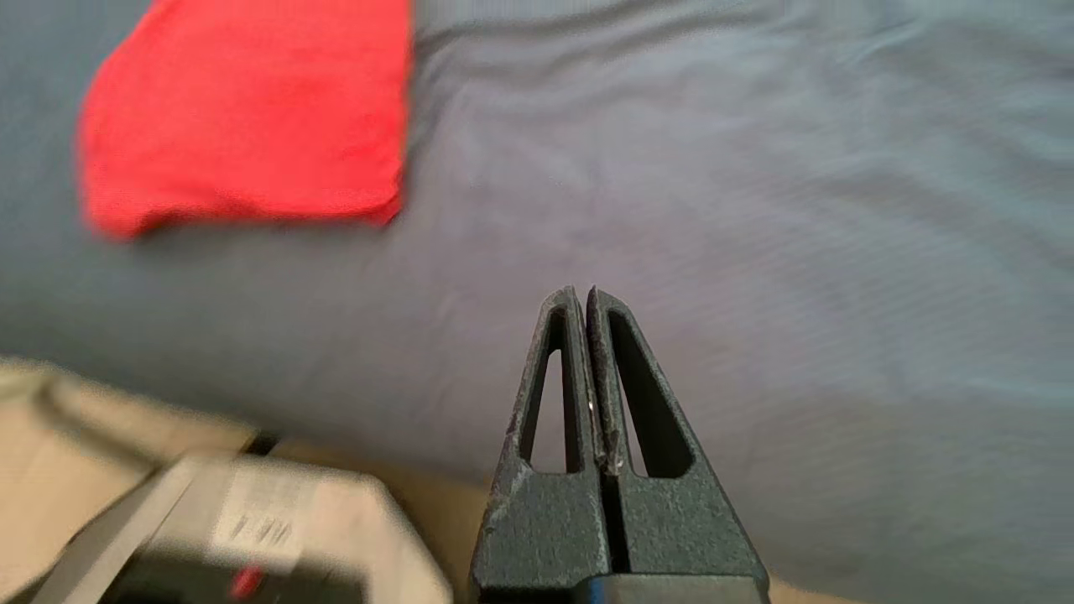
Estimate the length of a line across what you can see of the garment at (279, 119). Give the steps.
True size ≈ 23.0 cm
Endpoints: (79, 119), (407, 119)
Size in the image = 407 − 79 = 328 px
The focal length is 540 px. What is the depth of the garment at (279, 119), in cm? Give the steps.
Distance from the camera = focal length × true size / size in the image = 540 × 23.0 / 328 = 37.9 cm
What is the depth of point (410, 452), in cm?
34.9
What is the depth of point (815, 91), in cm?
40.8
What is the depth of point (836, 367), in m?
0.329
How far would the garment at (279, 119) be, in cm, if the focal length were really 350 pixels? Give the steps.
Distance from the camera = focal length × true size / size in the image = 350 × 23.0 / 328 = 24.5 cm
